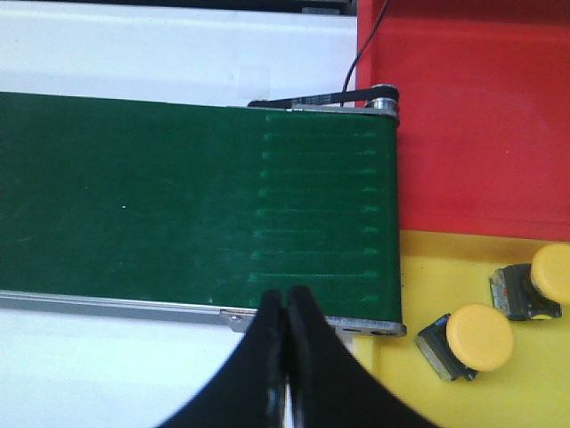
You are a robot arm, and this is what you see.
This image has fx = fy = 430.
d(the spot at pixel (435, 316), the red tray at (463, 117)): 185 millimetres.
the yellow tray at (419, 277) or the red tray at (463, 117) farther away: The red tray.
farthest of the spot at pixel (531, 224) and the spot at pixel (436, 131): The spot at pixel (436, 131).
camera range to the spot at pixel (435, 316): 330 millimetres.
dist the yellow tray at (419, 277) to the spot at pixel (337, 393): 291 millimetres.
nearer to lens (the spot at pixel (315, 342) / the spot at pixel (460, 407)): The spot at pixel (315, 342).
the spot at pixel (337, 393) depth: 69 millimetres.
